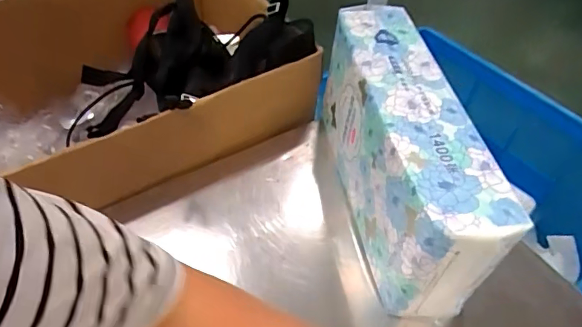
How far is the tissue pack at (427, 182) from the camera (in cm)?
56.4
